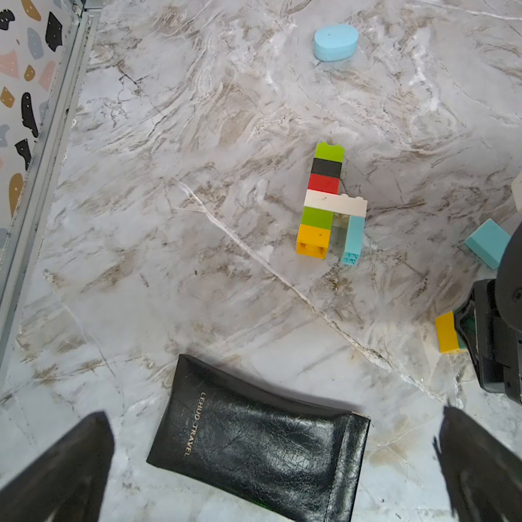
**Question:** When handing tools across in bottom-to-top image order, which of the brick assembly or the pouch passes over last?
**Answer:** The brick assembly

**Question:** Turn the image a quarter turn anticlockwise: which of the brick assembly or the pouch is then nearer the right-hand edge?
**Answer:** The pouch

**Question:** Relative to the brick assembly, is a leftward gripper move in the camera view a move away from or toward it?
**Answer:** Away from

